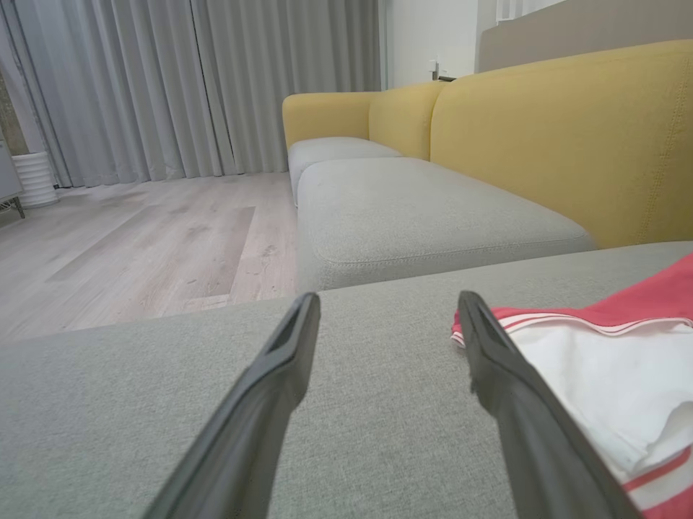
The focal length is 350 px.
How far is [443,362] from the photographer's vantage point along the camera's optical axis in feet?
0.804

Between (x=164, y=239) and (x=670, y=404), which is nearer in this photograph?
(x=670, y=404)

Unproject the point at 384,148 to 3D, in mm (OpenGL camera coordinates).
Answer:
(211, 609, -1946)

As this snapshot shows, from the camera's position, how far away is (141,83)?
316.4 centimetres

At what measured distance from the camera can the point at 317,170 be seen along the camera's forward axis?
1296mm

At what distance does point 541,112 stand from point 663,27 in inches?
14.78

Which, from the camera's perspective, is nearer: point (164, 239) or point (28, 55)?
point (164, 239)

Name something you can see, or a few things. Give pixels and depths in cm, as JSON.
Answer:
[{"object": "ribbed white container", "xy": [35, 179], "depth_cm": 260.9}]

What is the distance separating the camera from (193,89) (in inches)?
126.87

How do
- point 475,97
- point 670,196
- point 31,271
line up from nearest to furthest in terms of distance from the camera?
point 670,196, point 475,97, point 31,271

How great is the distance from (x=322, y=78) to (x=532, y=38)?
7.877ft

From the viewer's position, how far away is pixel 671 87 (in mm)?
531

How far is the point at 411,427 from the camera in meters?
0.199

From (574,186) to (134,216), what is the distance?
7.689ft

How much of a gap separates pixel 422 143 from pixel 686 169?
1.188 meters

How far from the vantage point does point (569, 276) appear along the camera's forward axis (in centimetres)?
36.5

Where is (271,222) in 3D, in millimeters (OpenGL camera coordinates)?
(-392, 198, -1946)

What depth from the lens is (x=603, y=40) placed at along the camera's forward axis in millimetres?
954
